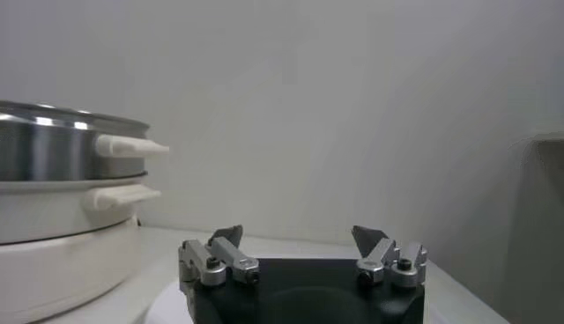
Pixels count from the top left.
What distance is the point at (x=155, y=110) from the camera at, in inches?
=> approximately 26.5 in
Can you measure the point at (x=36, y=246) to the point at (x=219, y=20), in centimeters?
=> approximately 55.9 cm
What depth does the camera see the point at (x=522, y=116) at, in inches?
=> approximately 23.9 in
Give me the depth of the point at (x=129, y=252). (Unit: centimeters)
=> approximately 39.1 cm
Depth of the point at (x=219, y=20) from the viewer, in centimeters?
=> approximately 65.1 cm
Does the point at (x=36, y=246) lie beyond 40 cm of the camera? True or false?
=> false
